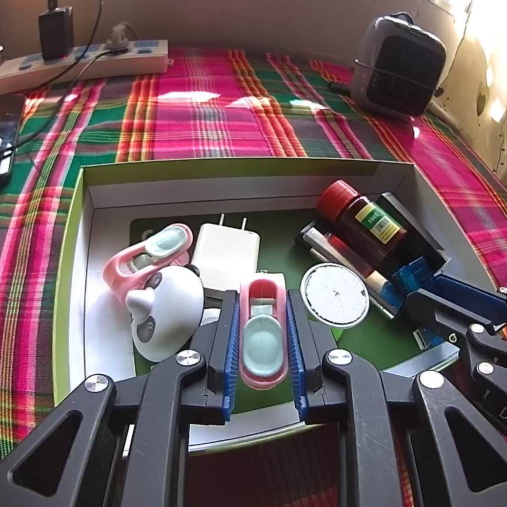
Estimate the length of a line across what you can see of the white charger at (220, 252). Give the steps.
Actual span ≈ 3.1 cm
Edges: (195, 248), (257, 259)
Span in pixels = sqrt((257 - 195)^2 + (259 - 248)^2) = 63 px
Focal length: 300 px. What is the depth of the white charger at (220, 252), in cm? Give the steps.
Distance from the camera = focal length * actual span / span in pixels = 300 * 3.1 / 63 = 14.8 cm
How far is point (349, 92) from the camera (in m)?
0.38
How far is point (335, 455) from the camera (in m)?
0.11
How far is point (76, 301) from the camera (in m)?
0.12
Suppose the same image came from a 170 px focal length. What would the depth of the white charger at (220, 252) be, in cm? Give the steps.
Distance from the camera = focal length * actual span / span in pixels = 170 * 3.1 / 63 = 8.4 cm
